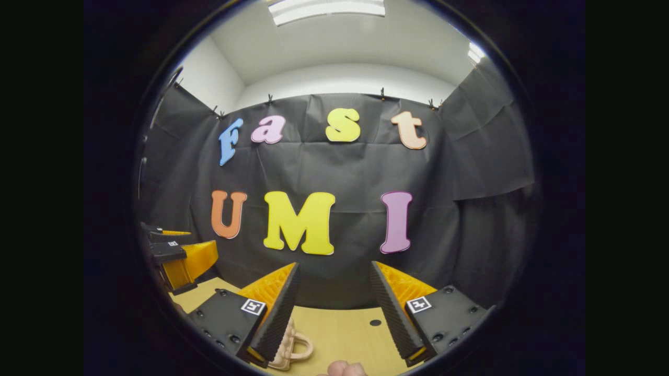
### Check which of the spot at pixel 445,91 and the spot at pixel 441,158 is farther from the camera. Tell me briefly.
My answer is the spot at pixel 445,91.

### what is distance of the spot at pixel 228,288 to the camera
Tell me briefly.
Close to 65.5 cm.

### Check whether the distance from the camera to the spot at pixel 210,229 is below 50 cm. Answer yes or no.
No

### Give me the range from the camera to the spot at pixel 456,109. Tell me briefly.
I'd say 80.0 cm.

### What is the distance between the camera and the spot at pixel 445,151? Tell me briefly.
Around 85.5 cm.

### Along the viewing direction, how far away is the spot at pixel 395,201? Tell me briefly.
I'd estimate 69.8 cm.

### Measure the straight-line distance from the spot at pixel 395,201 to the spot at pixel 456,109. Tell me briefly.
91.8 cm

